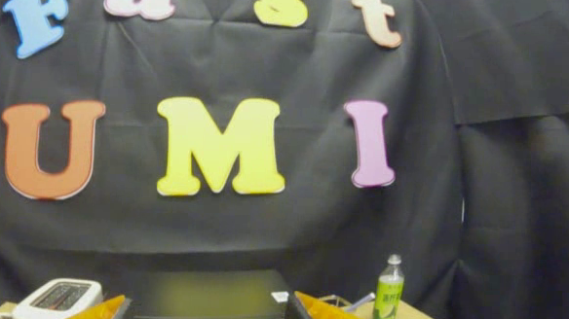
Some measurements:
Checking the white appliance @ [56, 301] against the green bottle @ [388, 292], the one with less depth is the white appliance.
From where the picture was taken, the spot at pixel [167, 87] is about 85.6 centimeters away.
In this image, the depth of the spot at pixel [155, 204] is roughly 75.8 centimeters.
